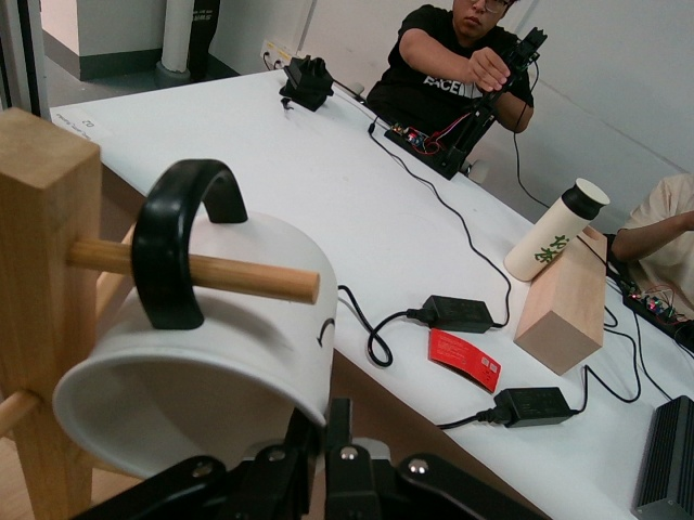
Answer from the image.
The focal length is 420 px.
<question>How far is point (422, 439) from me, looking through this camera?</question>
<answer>Seen from the camera, point (422, 439) lies at a depth of 0.492 metres.</answer>
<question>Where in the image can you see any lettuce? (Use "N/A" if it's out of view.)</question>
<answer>N/A</answer>
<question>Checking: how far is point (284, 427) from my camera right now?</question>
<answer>The estimated depth of point (284, 427) from the camera is 0.181 metres.</answer>
